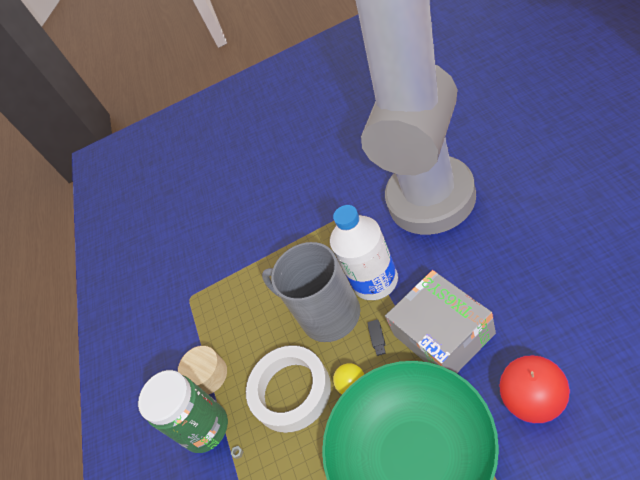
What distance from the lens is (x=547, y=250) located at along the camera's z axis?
78.9 centimetres

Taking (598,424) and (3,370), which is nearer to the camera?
(598,424)

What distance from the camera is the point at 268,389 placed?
0.796 meters

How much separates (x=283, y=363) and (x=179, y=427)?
162 mm

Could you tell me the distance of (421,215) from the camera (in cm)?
84.4

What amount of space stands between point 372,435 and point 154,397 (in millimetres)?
262

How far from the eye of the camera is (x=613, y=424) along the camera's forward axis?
640mm

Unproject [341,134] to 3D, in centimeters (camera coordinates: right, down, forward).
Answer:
(3.8, -18.6, 105.2)

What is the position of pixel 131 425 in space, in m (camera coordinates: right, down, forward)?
(-0.263, 0.259, 0.832)

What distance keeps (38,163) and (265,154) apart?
7.340ft

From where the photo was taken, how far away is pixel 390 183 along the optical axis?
2.949 feet

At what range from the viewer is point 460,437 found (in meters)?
0.675

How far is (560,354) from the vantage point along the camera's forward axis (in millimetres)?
702

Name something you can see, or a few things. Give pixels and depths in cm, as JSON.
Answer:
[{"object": "USB stick", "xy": [377, 337], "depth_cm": 78.2}, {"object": "cylinder", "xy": [204, 368], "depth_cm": 80.9}]

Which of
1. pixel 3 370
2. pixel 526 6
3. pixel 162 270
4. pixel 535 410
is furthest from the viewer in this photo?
pixel 3 370

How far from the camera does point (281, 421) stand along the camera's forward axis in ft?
2.416

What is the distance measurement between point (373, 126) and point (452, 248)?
0.222m

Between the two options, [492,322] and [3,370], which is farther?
[3,370]
